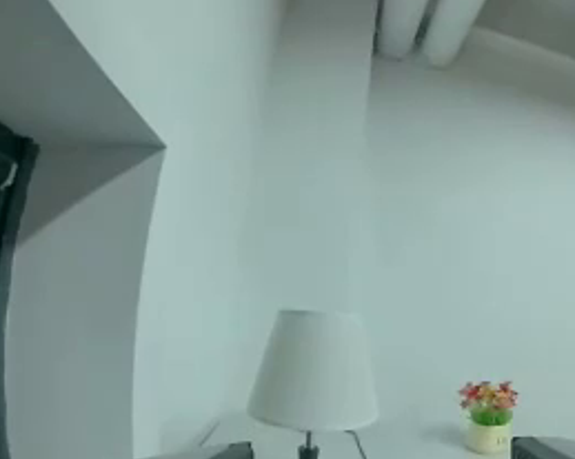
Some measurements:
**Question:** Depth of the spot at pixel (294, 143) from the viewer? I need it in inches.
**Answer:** Around 48.3 inches.

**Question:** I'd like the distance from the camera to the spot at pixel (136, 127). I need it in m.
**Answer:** Around 0.513 meters.

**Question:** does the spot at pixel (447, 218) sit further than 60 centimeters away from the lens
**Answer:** Yes.

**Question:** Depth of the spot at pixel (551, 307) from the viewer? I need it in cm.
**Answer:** Around 111.4 centimeters.

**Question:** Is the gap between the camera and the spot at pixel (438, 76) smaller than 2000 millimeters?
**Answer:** Yes.

